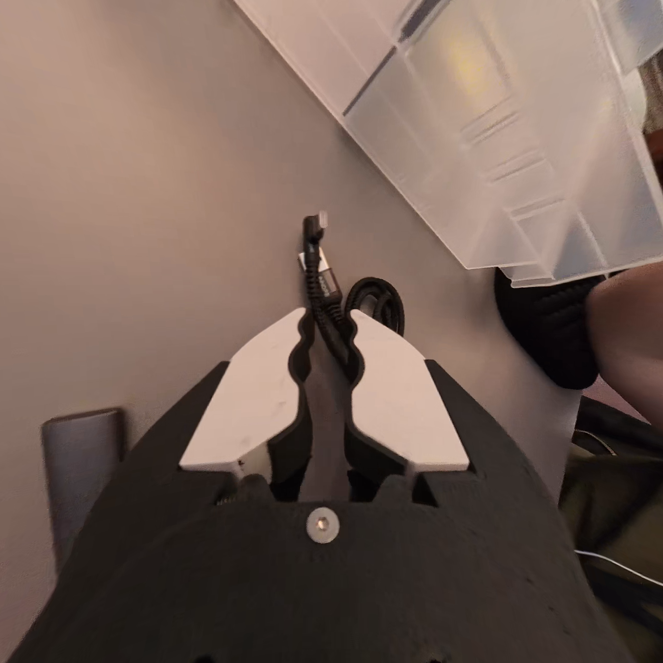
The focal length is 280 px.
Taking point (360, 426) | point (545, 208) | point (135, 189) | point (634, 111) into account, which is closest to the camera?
point (360, 426)

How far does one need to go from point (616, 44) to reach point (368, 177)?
221mm

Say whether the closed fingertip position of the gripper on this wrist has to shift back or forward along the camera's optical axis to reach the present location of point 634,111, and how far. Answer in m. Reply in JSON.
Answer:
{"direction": "forward", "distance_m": 0.232}

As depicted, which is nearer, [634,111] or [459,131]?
[459,131]

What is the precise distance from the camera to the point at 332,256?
154mm

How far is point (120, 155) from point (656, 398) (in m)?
0.406

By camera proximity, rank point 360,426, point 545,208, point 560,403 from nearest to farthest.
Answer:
point 360,426, point 545,208, point 560,403

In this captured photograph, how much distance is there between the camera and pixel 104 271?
4.17 inches

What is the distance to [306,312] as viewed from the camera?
12.1 cm

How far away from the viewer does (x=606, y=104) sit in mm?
90

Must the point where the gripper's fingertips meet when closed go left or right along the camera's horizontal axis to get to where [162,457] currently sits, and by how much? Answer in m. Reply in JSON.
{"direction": "left", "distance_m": 0.039}

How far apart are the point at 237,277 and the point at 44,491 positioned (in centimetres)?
10.4

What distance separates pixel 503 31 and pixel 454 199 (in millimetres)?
74

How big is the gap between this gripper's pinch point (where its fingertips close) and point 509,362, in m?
0.182

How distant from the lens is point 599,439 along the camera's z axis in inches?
19.62

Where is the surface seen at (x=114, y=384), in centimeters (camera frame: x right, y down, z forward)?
(-8.4, 2.1, 10.7)

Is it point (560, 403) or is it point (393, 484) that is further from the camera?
point (560, 403)

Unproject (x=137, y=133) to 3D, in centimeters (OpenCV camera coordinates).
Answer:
(-7.7, -7.9, 11.1)

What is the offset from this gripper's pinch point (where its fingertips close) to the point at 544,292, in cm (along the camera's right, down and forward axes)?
(17.4, -2.3, 8.4)

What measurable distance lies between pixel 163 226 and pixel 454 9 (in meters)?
0.128

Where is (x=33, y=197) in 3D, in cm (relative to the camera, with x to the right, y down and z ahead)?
(-10.3, -4.7, 9.7)

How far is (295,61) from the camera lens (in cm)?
13.8

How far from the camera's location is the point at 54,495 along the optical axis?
9.3cm

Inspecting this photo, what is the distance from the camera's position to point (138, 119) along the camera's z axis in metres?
0.111

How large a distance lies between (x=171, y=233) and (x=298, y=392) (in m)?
0.089

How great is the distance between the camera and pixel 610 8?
0.191 metres
